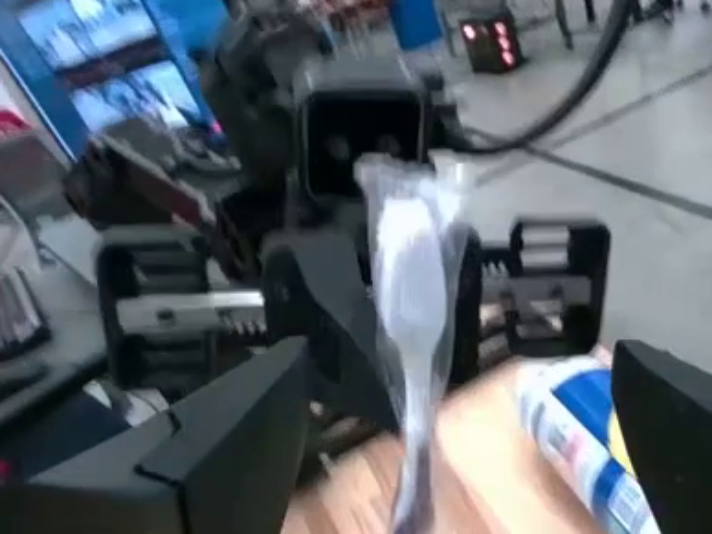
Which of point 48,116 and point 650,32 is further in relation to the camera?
point 650,32

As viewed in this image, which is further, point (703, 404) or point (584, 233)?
point (584, 233)

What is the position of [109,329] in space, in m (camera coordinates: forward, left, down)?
(0.205, 0.081, 0.021)

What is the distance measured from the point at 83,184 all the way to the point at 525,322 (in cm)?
41.3

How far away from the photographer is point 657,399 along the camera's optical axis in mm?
86

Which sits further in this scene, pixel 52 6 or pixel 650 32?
pixel 650 32

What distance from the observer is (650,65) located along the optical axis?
398.3 centimetres

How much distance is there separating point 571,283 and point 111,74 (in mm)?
1109

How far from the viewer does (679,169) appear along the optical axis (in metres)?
2.714

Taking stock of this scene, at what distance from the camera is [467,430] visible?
68.2cm

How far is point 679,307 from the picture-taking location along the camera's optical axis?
195.7 centimetres

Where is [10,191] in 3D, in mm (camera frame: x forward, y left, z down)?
(2652, 1457, -319)

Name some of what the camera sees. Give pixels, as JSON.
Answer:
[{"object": "wrapped brush", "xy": [410, 278]}]

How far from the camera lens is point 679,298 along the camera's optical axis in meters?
2.001

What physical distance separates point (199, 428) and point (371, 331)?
3.76 inches

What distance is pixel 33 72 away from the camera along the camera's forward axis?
126.8cm

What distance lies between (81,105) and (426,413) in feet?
4.249

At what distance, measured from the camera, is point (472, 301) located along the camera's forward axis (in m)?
0.198
